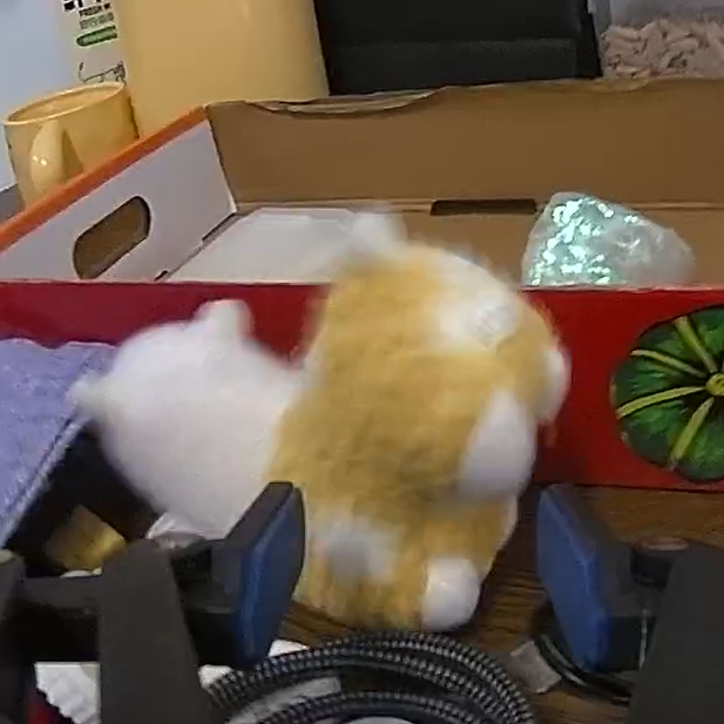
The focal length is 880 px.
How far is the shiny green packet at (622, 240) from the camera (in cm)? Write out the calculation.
Actual size: about 5.5 cm
Edges: (527, 240), (684, 240)
Size in pixels = 684 - 527 = 157 px
Distance from the camera = focal length * actual size / size in pixels = 880 * 5.5 / 157 = 30.8 cm
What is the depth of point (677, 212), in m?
0.436
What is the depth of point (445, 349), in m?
0.158
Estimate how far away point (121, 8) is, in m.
0.532
